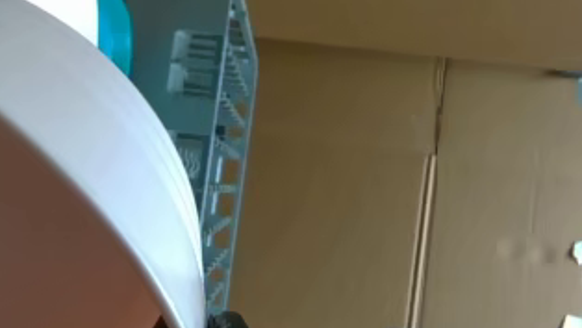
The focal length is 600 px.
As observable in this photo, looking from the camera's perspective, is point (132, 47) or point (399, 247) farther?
point (399, 247)

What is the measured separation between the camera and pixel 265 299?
119.4 centimetres

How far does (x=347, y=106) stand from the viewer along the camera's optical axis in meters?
1.244

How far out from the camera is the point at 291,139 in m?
1.229

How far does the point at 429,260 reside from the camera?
47.83 inches

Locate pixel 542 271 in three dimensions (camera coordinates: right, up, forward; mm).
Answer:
(464, -199, 1225)

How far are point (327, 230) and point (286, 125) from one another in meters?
0.224

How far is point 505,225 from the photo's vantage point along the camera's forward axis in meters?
1.230

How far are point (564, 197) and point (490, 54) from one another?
0.319 meters

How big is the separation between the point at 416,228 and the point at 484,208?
0.137 metres

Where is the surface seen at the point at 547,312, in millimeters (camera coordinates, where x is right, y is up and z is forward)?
(469, -273, 1218)

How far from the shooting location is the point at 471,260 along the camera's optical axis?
121.9 centimetres

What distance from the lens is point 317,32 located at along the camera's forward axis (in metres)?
1.112

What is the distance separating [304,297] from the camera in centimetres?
119.9

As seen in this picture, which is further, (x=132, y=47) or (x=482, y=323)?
(x=482, y=323)

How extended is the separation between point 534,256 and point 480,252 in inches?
3.91

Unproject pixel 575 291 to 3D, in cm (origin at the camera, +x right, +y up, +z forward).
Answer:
(52.2, -23.5, 122.4)

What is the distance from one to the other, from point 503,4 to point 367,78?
1.168 ft

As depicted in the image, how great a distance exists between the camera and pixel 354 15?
3.360 ft

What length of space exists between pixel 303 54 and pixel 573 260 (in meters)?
0.645

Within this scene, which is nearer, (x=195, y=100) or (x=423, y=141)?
(x=195, y=100)
